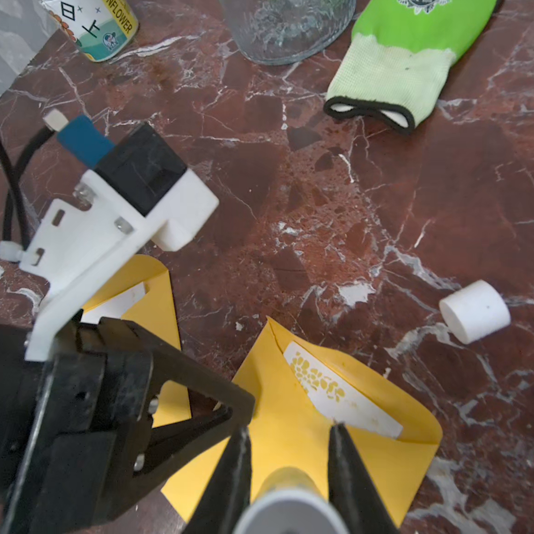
Query: Give your best guess for how wide the white card at 336,398 is.
Result: 21 mm
Query: Could you estimate how far the yellow envelope at 287,429 is from the camera?
Result: 173 mm
Query: Where along the depth axis is the white card at 336,398, counting from the camera?
Result: 171 mm
Query: I want to know how far the green glove is from the camera.
Result: 247 mm
